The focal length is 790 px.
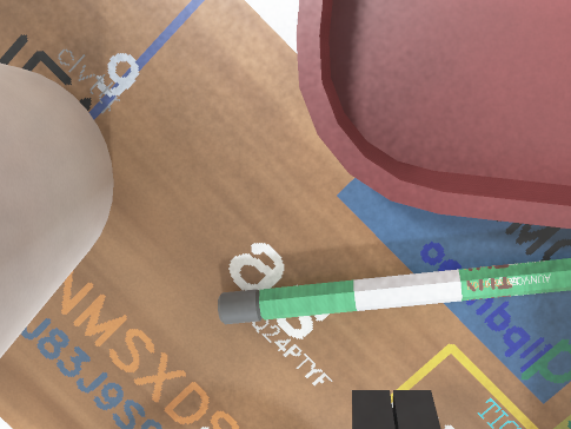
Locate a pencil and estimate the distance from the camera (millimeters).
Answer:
(425,288), 218 millimeters

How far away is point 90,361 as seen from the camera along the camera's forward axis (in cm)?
24.3

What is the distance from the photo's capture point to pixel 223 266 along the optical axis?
0.232 metres

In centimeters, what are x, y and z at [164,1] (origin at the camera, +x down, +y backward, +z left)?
(-5.8, -21.9, 3.3)

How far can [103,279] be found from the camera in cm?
23.7

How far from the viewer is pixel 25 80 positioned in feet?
0.654

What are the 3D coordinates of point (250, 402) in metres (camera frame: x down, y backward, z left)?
(0.057, -0.240, 0.011)

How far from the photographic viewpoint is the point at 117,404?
245 millimetres

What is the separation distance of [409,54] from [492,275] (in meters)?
0.064

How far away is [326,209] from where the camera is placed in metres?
0.225

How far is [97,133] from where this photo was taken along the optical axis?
0.224 metres

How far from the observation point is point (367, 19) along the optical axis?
0.692ft
